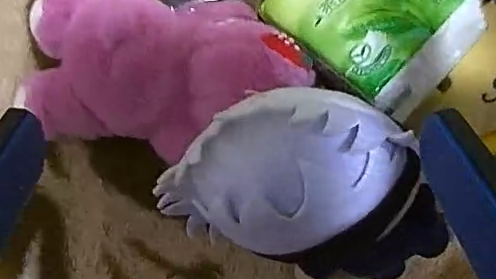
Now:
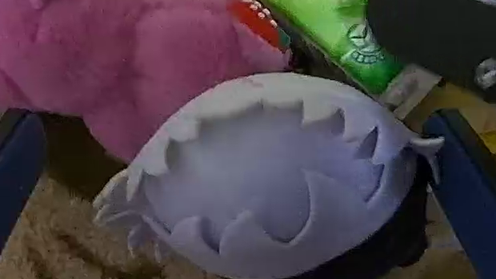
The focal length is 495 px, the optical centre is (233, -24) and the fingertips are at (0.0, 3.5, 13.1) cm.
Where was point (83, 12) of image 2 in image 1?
[147, 51]
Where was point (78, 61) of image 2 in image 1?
[143, 92]
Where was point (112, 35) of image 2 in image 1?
[170, 69]
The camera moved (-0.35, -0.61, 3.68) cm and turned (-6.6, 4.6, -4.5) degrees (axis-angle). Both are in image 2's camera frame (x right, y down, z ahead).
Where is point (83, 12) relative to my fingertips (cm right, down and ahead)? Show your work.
In image 1: (147, 51)
Lens distortion: small
With the camera's turn undone = (147, 51) rotated by (6.6, -4.6, 4.5) degrees = (103, -14)
Shift in y = -14 − 12 = -26 px
Pixels from centre = -14 − (-24) = 10 px
Depth = (focal length × move down − pixels from centre × move ahead) / shift = (495 × (-0.61) − 10 × 3.68) / (-26) = (-301.95 − 36.8) / (-26) = -338.75 / (-26) = 13.0 cm
Right of the camera ≈ -4.1 cm
Down from the camera ≈ 1.0 cm
From the fingertips = (right, down, depth) − fingertips = (-4.1, 1.0, 13.0) − (0.0, 3.5, 13.1) = (-4.1, -2.5, -0.1) cm
Would closing now pinch that exact spot? no
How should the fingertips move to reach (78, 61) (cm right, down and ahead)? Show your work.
In image 1: (143, 92)
Lens distortion: small
With the camera's turn undone = (143, 92) rotated by (6.6, -4.6, 4.5) degrees = (97, 26)
Shift in y = 26 − 61 = -35 px
Pixels from centre = 26 − (-24) = 50 px
Depth = (focal length × move down − pixels from centre × move ahead) / shift = (495 × (-0.61) − 50 × 3.68) / (-35) = (-301.95 − 184) / (-35) = -485.95 / (-35) = 13.9 cm
Right of the camera ≈ -4.6 cm
Down from the camera ≈ 2.5 cm
From the fingertips = (right, down, depth) − fingertips = (-4.6, 2.5, 13.9) − (0.0, 3.5, 13.1) = (-4.6, -1.0, 0.8) cm
Would closing now pinch that exact spot? maybe
